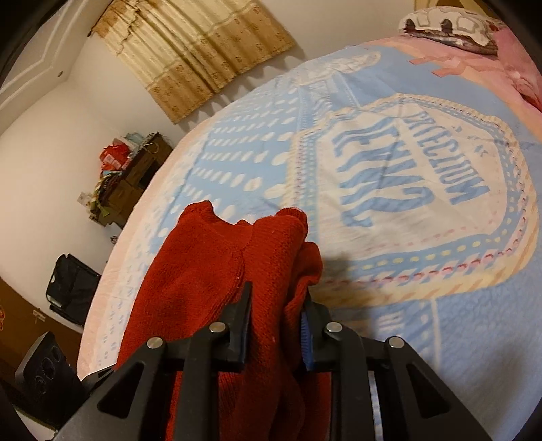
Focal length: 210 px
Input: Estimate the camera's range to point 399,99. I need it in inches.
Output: 9.4 in, roughly.
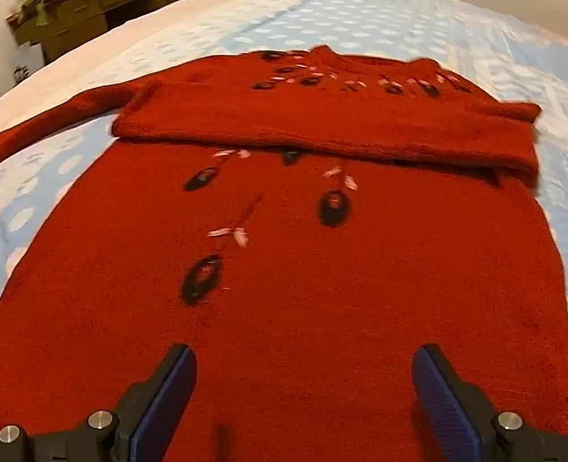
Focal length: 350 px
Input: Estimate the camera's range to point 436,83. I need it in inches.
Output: 13.8 in, roughly.
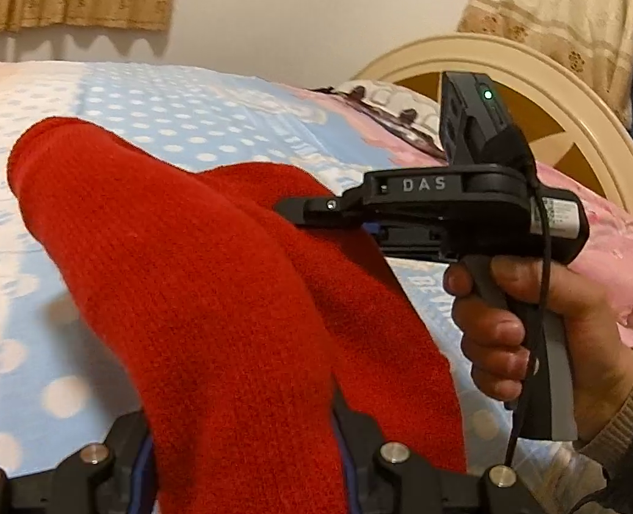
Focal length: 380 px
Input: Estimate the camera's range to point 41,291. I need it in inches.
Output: 8.8 in, roughly.
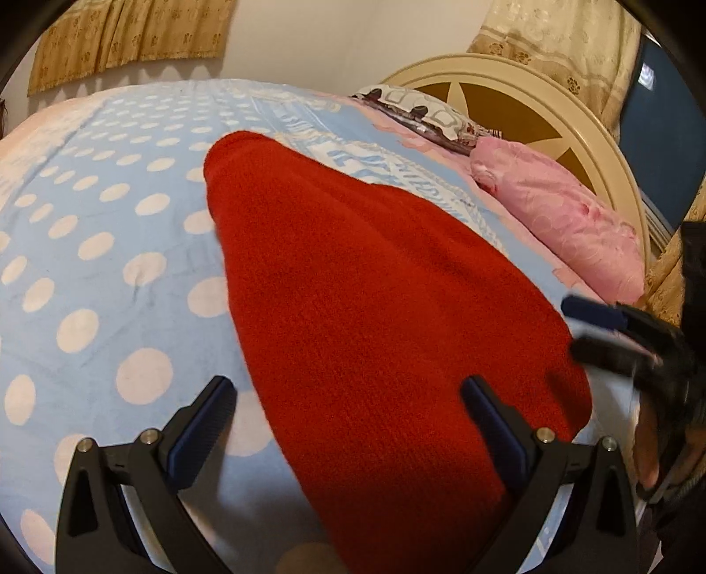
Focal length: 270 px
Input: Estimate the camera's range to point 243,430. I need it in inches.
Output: 3.9 in, roughly.
